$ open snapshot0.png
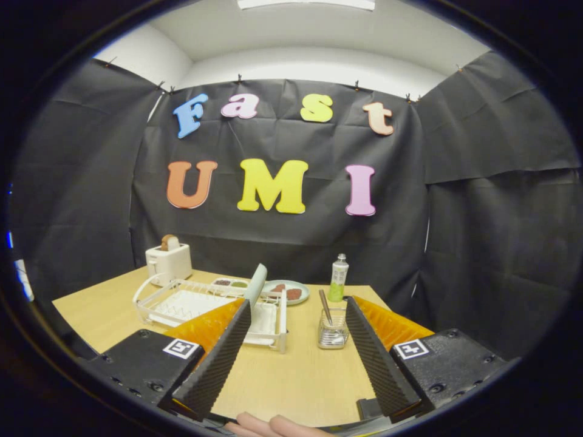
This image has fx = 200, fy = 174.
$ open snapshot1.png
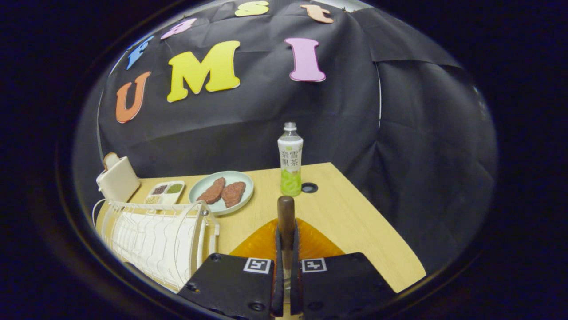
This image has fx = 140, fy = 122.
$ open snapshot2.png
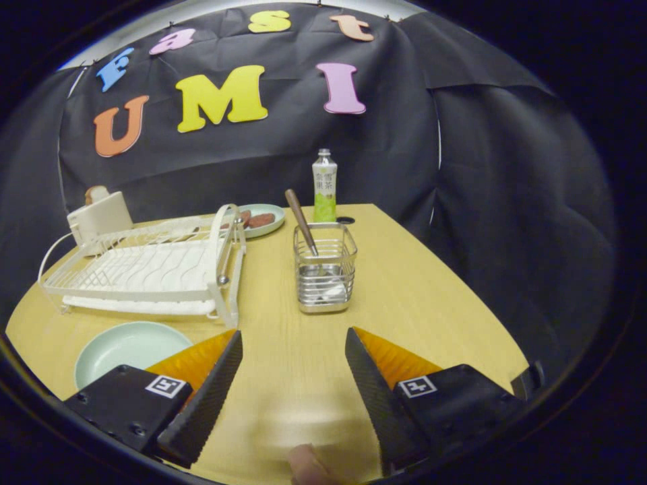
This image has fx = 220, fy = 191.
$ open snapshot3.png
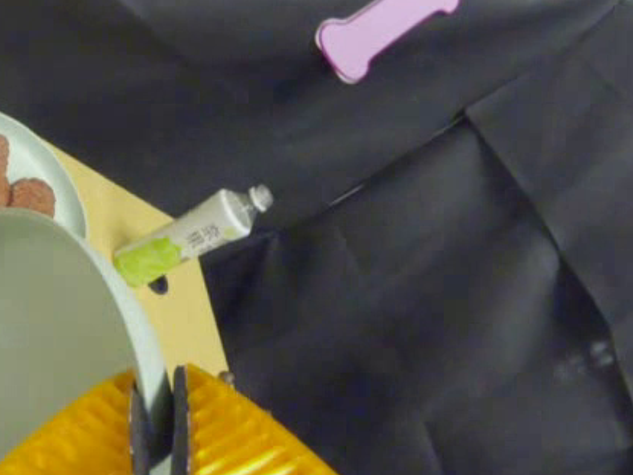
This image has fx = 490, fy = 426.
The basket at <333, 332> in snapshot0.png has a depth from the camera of 37.0 cm.
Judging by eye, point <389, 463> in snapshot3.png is 90.1 cm from the camera.
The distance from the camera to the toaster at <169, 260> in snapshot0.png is 61.4 cm.
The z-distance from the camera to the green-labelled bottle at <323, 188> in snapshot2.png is 50.1 cm.
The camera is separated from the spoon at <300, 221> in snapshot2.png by 29.5 cm.
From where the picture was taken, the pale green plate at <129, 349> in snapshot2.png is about 15.3 cm away.
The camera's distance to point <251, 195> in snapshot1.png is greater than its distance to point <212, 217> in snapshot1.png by 10.6 cm.
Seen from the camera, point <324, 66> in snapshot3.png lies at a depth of 74.9 cm.
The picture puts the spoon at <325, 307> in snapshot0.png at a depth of 43.6 cm.
